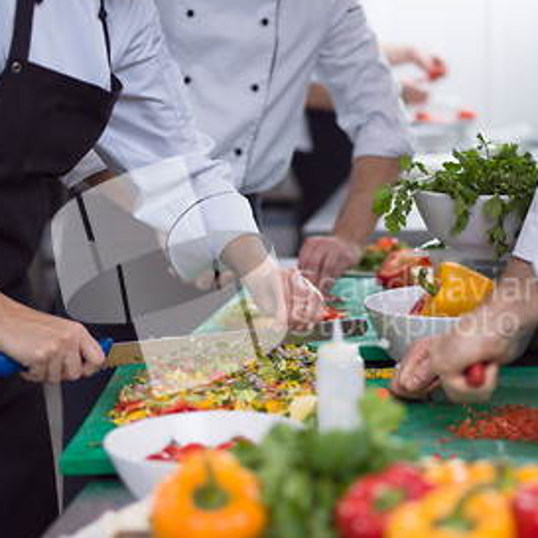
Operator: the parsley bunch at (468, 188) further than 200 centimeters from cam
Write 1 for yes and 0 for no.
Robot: 0
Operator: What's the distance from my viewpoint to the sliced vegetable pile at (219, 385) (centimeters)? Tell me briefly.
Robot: Approximately 123 centimeters.
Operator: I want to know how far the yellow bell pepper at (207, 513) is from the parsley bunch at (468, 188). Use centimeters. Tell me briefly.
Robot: Just about 71 centimeters.
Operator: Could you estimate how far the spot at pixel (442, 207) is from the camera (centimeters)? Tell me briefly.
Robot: Maybe 144 centimeters.
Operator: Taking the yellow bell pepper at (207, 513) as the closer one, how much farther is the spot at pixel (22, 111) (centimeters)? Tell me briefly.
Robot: Looks like 40 centimeters.
